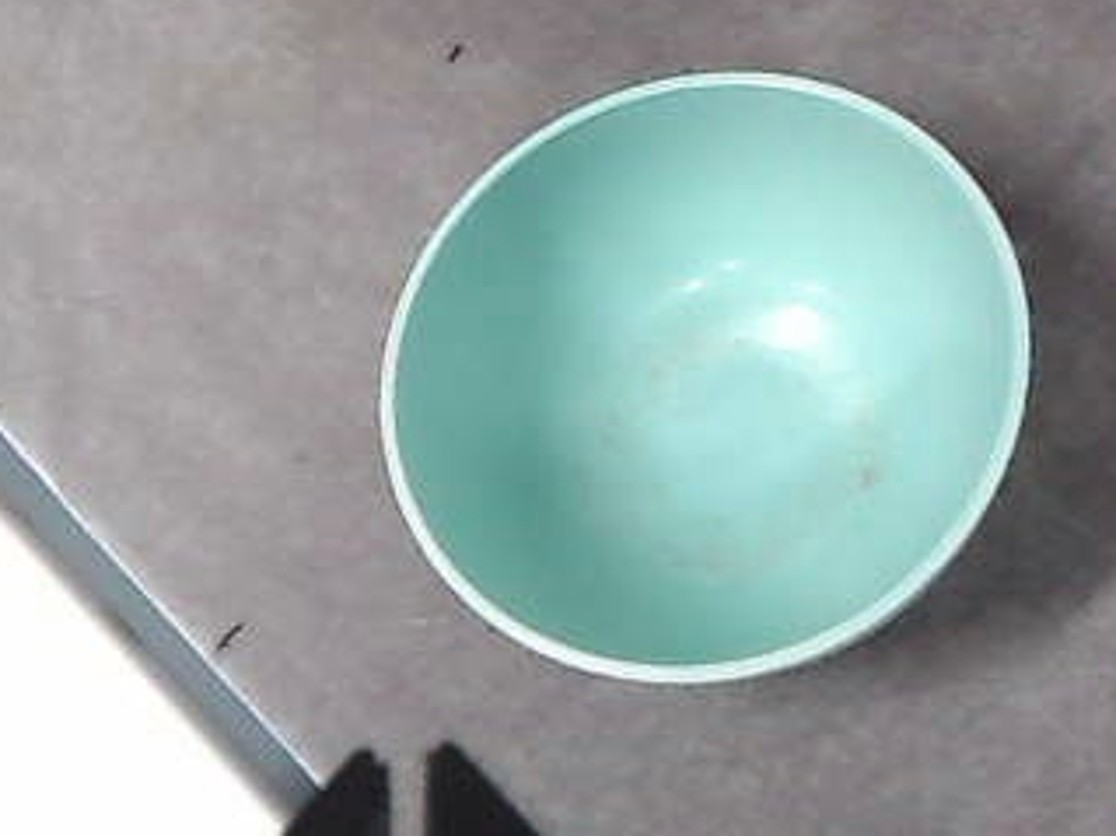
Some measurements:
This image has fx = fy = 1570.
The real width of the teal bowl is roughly 5 inches.
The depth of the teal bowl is 13 inches.
